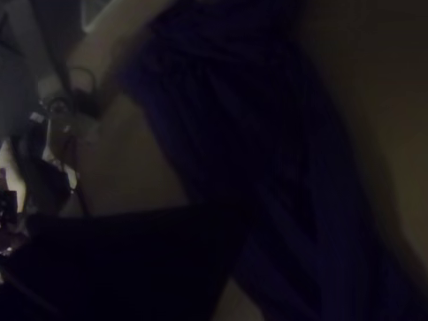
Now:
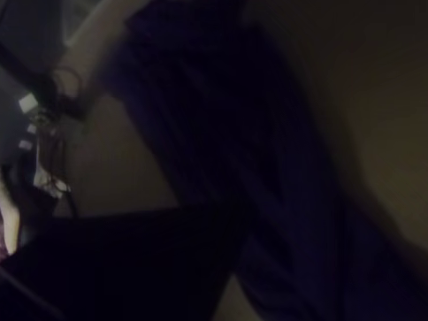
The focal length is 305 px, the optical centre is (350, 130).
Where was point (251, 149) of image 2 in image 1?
[283, 183]
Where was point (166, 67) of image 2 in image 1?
[192, 79]
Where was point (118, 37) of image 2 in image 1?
[138, 30]
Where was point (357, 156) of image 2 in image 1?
[395, 202]
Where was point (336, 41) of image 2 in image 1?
[381, 70]
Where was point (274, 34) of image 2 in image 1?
[313, 53]
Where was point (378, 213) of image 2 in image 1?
[409, 261]
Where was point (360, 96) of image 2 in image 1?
[403, 137]
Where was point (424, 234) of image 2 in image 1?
out of view
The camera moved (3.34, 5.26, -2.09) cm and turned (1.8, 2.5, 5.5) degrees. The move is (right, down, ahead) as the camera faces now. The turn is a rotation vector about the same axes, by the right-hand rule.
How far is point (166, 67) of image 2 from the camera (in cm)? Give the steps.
Match in image 1: (192, 79)
Lens distortion: too large to triangulate
Depth by eye: about 35.6 cm
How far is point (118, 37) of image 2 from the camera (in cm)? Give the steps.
Match in image 1: (138, 30)
Lens distortion: too large to triangulate
Depth by eye: about 45.6 cm
